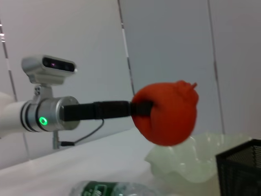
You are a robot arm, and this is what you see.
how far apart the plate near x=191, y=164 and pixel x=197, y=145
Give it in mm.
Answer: 44
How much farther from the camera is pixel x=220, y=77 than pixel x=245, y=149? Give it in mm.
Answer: 261
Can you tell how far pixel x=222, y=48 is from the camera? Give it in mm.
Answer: 561
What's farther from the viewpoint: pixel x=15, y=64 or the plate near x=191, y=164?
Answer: pixel x=15, y=64
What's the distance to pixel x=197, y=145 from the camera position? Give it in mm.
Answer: 540
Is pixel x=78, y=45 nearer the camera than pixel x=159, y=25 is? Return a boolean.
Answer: False
